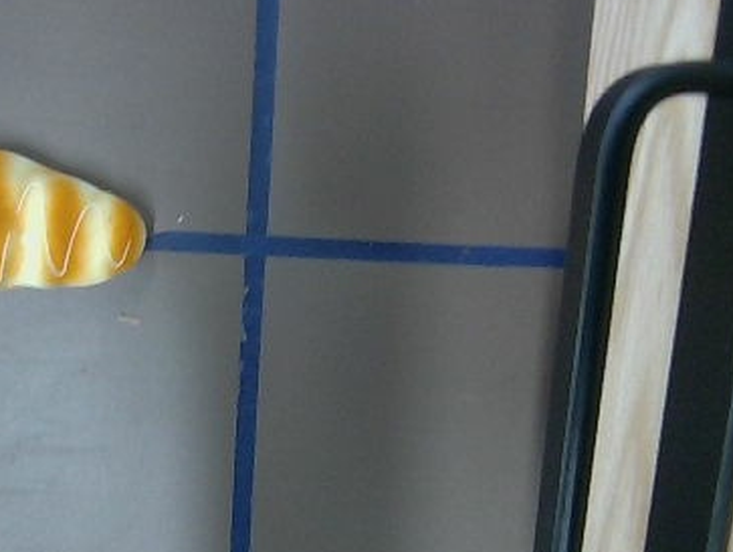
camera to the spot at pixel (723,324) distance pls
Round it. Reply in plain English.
Looking through the camera, the spot at pixel (723,324) is about 22cm away.
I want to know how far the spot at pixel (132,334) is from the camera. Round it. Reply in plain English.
The spot at pixel (132,334) is at a depth of 44cm.
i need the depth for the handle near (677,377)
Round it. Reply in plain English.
From the viewpoint of this photo, the handle near (677,377) is 24cm away.
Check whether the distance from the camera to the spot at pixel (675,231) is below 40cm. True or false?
true
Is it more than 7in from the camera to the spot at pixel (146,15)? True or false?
true
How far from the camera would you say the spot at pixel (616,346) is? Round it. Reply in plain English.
In camera coordinates, the spot at pixel (616,346) has a depth of 28cm.
